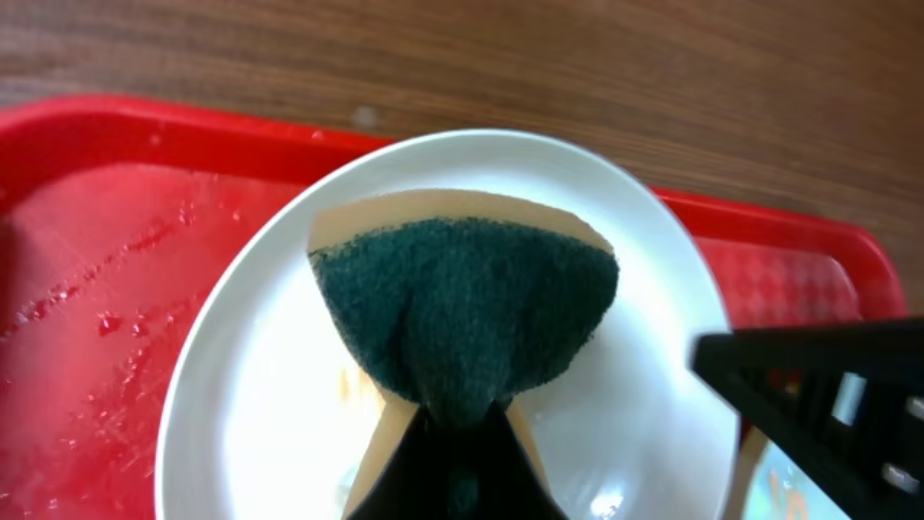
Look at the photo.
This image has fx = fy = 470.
Operator: Is the green sponge at <469, 298> too broad to fit between fingers with a 8 cm opening?
Robot: no
Operator: Please state whether the green sponge at <469, 298> is down or up from the red tray at <146, 182> in the image frame.
Robot: down
Operator: Against the green sponge at <469, 298>, is the red tray at <146, 182> positioned right or left in this shot?
Robot: left
Operator: The red tray at <146, 182> doesn't move, so does the green sponge at <469, 298> have to travel farther from the camera or closer to the camera to get to it?
Robot: farther
